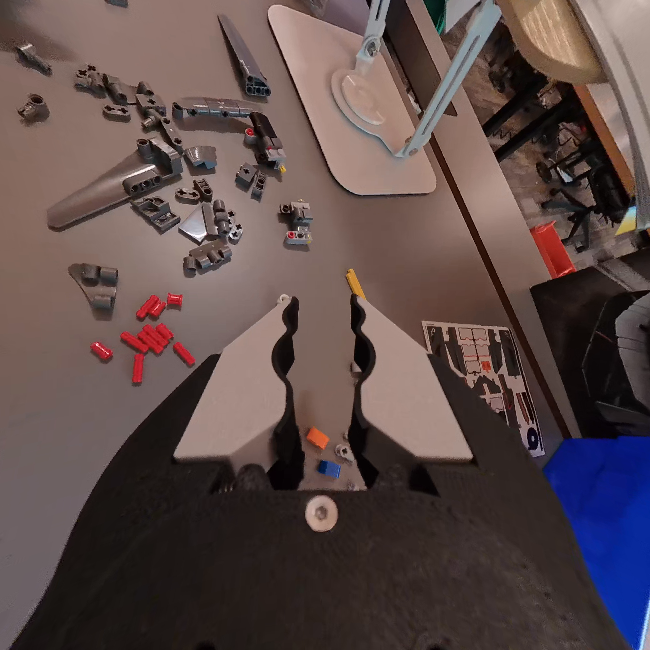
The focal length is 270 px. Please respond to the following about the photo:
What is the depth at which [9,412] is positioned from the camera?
0.420 feet

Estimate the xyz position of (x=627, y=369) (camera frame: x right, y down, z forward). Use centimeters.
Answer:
(35.7, 5.3, 32.2)

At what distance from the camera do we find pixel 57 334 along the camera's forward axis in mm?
143

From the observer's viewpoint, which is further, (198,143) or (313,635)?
(198,143)

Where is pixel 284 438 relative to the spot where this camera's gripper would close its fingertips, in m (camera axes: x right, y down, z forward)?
(-0.011, 0.045, -0.080)

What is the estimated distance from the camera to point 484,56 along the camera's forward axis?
2.93 meters

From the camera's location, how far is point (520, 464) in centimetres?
6.2

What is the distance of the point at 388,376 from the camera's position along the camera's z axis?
0.09 meters

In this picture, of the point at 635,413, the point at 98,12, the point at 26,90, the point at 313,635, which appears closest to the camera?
the point at 313,635

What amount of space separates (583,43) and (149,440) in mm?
263

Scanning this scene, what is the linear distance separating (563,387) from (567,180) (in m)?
3.95

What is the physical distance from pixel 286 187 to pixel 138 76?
0.416 feet

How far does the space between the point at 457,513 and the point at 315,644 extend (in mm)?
30

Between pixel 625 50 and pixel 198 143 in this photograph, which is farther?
pixel 198 143

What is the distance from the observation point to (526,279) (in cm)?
40.7

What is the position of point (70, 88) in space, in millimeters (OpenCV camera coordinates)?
(-165, -154, 177)

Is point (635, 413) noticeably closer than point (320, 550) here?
No

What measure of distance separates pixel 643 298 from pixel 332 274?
35.9 centimetres

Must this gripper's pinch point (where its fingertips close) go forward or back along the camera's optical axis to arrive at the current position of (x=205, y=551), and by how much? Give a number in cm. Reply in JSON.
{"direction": "back", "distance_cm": 10.8}

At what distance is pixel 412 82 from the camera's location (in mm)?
396

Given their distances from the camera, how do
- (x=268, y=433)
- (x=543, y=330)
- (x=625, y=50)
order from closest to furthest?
(x=268, y=433), (x=625, y=50), (x=543, y=330)

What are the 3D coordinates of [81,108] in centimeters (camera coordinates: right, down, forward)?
(-15.8, -14.0, 17.7)

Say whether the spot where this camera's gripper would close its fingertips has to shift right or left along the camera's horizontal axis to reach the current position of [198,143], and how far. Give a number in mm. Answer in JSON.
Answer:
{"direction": "left", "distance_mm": 98}

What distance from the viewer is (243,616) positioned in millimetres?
39

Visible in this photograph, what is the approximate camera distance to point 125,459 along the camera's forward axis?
62 millimetres

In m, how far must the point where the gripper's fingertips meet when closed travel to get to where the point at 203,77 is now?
0.23

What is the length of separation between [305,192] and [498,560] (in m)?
0.26
